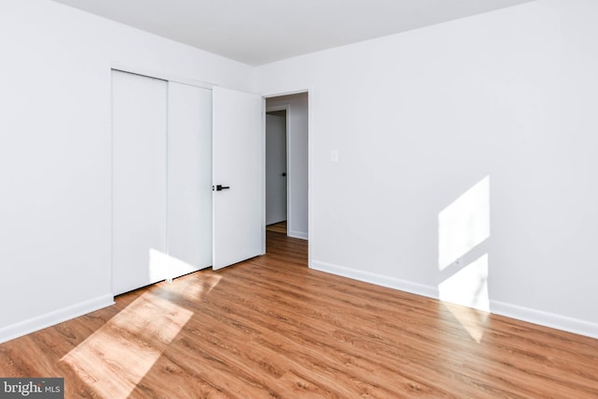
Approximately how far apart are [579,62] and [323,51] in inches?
89.7

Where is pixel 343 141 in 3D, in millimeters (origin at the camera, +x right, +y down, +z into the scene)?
(481, -623, 3757)

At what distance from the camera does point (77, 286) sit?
9.25ft

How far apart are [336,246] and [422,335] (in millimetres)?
1523

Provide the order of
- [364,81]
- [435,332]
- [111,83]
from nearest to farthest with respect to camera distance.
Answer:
[435,332] → [111,83] → [364,81]

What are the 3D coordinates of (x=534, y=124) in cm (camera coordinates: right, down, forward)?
(183, -59, 270)

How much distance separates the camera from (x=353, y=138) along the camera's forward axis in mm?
3679

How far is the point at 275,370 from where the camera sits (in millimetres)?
2076

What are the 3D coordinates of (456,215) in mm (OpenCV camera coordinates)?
(1400, 145, 3082)

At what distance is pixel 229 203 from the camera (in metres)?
4.05

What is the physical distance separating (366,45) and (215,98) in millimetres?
1680

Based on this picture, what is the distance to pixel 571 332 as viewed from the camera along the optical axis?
102 inches

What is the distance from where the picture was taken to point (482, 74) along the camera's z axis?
290 centimetres

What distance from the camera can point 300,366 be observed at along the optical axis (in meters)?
2.12

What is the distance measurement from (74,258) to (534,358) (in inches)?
134

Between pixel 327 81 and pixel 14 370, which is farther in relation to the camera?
pixel 327 81

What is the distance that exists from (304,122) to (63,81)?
3.63 meters

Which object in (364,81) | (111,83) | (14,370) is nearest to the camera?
(14,370)

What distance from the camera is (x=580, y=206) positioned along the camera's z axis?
2559 millimetres

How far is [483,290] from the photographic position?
296 cm

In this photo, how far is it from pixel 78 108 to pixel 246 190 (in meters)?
1.98

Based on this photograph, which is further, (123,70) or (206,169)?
(206,169)

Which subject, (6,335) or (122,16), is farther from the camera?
(122,16)
